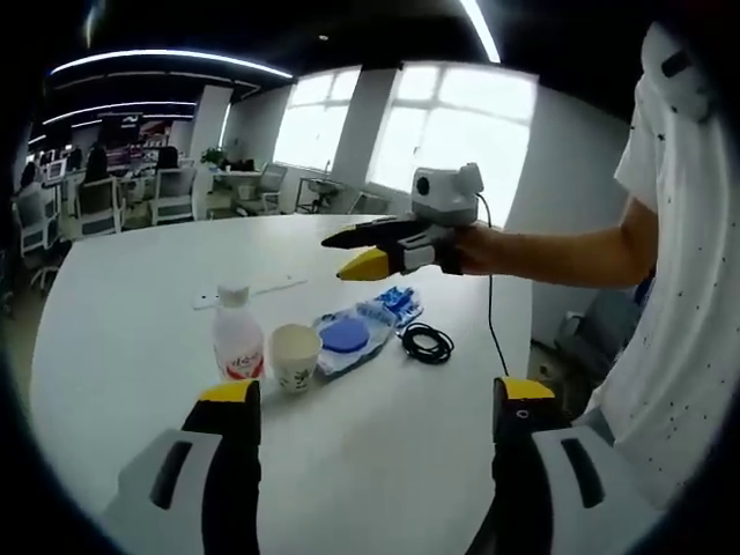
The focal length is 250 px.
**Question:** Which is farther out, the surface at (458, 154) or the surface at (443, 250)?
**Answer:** Between the surface at (458, 154) and the surface at (443, 250), the one lying at greater depth is the surface at (458, 154).

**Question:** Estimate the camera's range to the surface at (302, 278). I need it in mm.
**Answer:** Along the camera's viewing axis, the surface at (302, 278) is 609 millimetres out.

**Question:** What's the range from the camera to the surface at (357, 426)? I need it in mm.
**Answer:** Looking through the camera, the surface at (357, 426) is about 278 millimetres away.

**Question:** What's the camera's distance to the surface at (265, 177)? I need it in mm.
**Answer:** Judging by eye, the surface at (265, 177) is 2861 millimetres from the camera.

